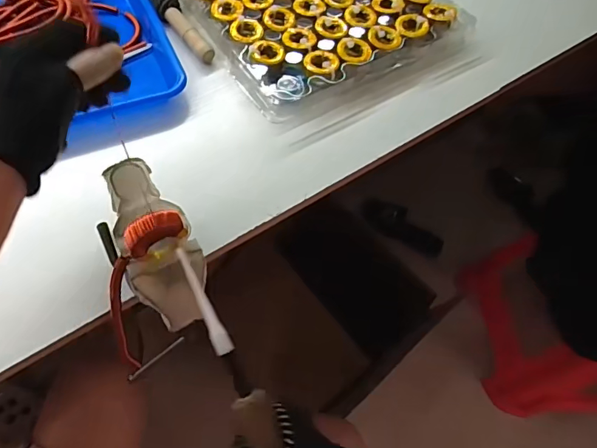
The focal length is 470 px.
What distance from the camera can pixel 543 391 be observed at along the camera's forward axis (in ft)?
3.48

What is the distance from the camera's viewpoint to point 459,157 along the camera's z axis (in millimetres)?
1426

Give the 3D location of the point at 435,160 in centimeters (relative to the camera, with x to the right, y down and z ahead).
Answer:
(41.1, -20.0, 147.5)

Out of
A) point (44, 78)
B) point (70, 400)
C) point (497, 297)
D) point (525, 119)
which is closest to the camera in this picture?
point (44, 78)

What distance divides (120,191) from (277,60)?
0.822ft

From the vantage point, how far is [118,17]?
552mm

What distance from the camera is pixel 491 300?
3.759 feet

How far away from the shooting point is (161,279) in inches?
12.55

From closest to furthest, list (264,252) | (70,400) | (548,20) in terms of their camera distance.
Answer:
(70,400) → (548,20) → (264,252)

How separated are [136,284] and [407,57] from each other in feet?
1.35

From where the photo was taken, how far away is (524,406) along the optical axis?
3.634 feet

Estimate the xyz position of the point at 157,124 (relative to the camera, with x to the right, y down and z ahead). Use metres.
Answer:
(-0.163, -0.115, 0.512)

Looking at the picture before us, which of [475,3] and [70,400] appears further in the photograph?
[475,3]

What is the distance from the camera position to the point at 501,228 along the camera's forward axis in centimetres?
140.7

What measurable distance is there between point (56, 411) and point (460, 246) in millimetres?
1264

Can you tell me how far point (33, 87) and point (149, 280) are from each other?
149mm

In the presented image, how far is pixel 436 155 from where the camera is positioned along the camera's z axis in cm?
146.8

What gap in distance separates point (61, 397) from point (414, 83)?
51.8 cm

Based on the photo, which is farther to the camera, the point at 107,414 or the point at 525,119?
the point at 525,119

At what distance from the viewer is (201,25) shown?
1.834 feet

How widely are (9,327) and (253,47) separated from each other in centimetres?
62.5

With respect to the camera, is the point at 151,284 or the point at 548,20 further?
the point at 548,20

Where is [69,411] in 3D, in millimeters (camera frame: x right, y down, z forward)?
(-224, 181, 447)
